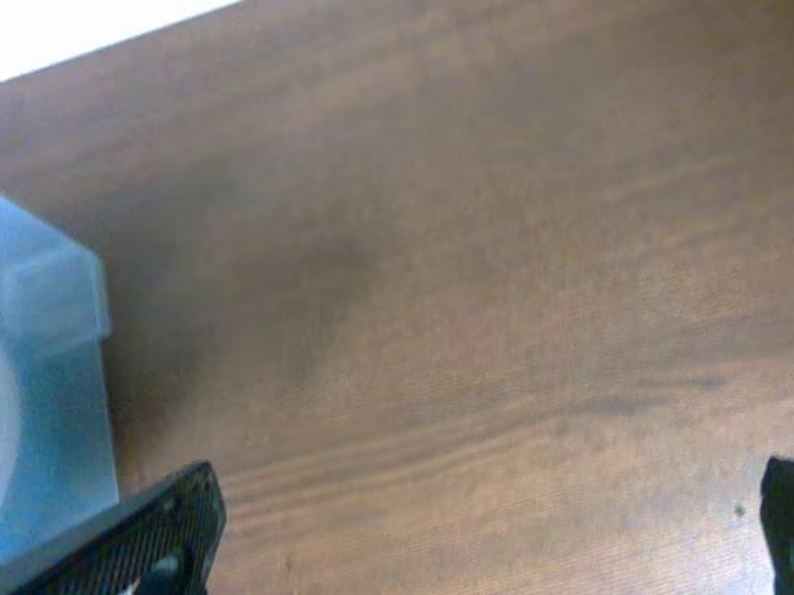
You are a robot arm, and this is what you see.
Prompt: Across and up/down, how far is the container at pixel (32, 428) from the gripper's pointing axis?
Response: Left by 260 millimetres; down by 127 millimetres.

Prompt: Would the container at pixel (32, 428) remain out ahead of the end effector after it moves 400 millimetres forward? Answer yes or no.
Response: No.

